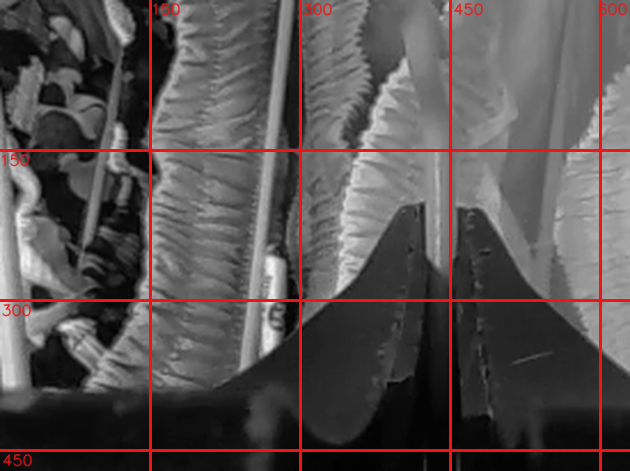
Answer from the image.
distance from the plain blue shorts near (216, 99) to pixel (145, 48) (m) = 0.045
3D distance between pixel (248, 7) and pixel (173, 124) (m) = 0.040
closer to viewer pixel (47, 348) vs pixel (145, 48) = pixel (47, 348)
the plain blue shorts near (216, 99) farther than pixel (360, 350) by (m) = 0.154
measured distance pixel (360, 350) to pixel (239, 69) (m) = 0.169
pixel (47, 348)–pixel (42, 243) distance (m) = 0.028
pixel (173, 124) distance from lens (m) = 0.241
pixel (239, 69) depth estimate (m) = 0.247
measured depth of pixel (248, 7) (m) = 0.249
